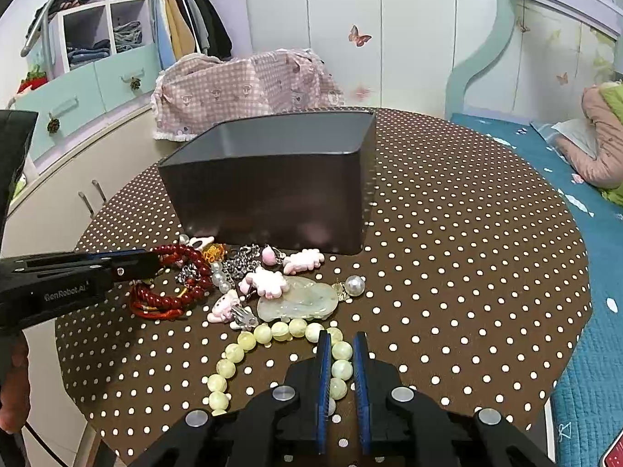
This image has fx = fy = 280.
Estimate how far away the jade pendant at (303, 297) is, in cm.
14.7
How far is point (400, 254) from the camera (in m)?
0.176
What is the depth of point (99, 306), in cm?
15.8
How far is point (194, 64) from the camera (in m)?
0.920
